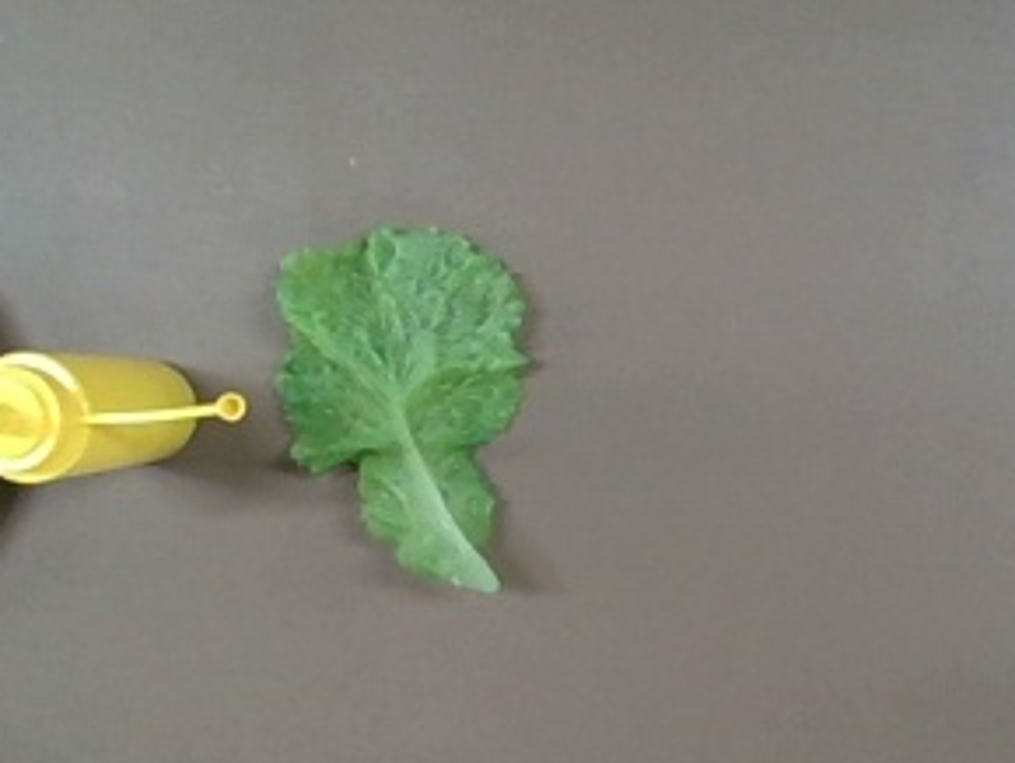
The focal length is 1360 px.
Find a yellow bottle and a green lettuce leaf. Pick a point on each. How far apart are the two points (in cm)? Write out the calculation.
Yellow bottle: at (40, 414), depth ≈ 47.8 cm
Green lettuce leaf: at (404, 369), depth ≈ 60.9 cm
Offset in the image plane ≈ 11.6 cm
Depth offset = 60.9 - 47.8 = 13.1 cm
Distance = √(offset in the image plane² + depth offset²) = √(11.6² + 13.1²) = 17.5 cm
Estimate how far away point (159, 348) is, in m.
0.630
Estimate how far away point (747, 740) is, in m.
0.642
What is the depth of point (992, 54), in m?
0.608
